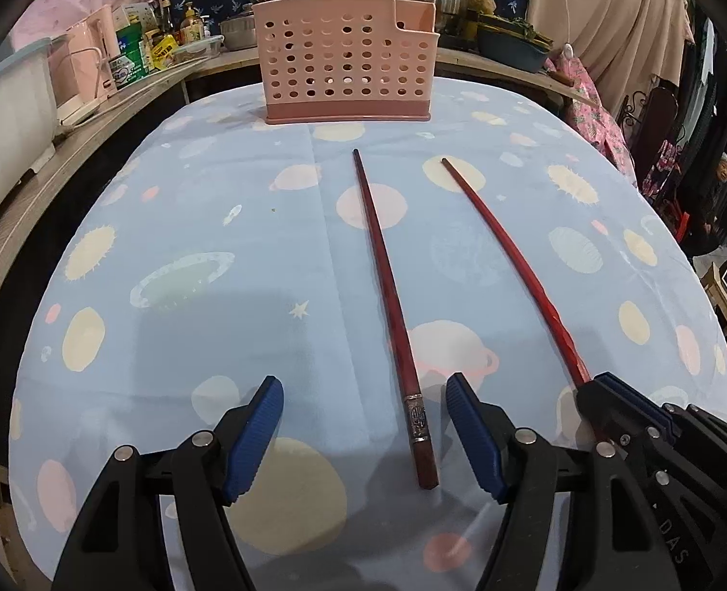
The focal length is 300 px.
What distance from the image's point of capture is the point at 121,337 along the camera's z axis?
0.426ft

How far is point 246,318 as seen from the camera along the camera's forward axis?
140 millimetres

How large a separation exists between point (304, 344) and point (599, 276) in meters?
0.199

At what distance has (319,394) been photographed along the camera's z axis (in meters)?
0.120

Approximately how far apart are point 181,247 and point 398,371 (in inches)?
6.14

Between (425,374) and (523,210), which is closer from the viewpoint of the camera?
(425,374)

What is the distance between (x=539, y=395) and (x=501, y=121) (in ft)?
1.122

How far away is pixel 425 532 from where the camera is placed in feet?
0.284

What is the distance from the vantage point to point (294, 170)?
0.214 meters

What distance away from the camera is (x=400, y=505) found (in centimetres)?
9.4

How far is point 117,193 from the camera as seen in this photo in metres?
0.215

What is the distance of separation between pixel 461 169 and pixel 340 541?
257 millimetres

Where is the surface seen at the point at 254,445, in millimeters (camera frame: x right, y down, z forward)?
(-35, 48, 82)

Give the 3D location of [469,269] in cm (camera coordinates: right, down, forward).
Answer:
(6.0, -1.5, 16.0)

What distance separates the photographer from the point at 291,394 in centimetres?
12.0

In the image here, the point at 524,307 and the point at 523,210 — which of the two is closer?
the point at 524,307

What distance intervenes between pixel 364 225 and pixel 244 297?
3.24 inches

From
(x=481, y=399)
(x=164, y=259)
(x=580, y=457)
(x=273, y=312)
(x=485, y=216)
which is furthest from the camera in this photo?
(x=485, y=216)

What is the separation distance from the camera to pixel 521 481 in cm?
5.5

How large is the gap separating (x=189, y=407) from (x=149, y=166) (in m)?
0.278

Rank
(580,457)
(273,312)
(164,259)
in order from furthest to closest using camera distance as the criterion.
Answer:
(164,259), (273,312), (580,457)

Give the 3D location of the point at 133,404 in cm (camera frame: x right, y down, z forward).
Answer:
(-11.7, 5.5, 10.9)

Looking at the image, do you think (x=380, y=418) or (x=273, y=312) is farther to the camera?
(x=273, y=312)
